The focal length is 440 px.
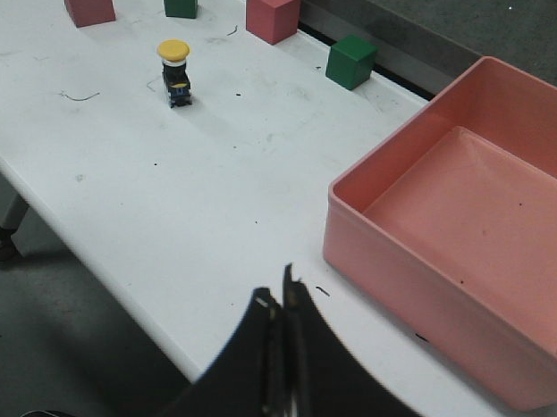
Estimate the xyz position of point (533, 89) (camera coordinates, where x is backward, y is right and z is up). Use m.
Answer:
(-0.501, 0.286, 0.134)

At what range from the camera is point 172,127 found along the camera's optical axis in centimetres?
55.1

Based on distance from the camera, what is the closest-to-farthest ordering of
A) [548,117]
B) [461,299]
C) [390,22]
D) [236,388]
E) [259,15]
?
[236,388] → [461,299] → [548,117] → [390,22] → [259,15]

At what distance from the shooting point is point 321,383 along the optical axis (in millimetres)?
71

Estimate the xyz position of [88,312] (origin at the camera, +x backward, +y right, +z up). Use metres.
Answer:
(-1.141, -0.490, -0.269)

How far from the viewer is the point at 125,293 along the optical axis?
0.41m

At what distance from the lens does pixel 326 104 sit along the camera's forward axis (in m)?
0.60

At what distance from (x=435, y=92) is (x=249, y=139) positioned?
0.882 feet

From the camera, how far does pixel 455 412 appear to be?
37.2 cm

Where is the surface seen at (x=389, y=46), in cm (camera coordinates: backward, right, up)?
(-61.7, 15.5, 22.6)

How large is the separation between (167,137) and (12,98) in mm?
207

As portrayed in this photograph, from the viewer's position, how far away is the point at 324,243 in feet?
1.40

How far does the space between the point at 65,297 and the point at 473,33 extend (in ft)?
3.62

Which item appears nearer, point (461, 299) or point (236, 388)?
point (236, 388)

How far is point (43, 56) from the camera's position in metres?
0.61

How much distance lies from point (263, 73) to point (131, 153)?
0.23m

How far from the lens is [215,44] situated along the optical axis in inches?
26.19

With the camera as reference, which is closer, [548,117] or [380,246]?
[380,246]

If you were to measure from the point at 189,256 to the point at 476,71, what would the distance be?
38.4cm

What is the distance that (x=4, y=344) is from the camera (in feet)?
3.56

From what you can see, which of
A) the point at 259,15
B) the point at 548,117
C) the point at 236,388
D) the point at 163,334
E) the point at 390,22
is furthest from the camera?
the point at 259,15

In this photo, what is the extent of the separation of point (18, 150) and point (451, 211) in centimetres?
49.7

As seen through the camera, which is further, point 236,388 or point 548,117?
point 548,117
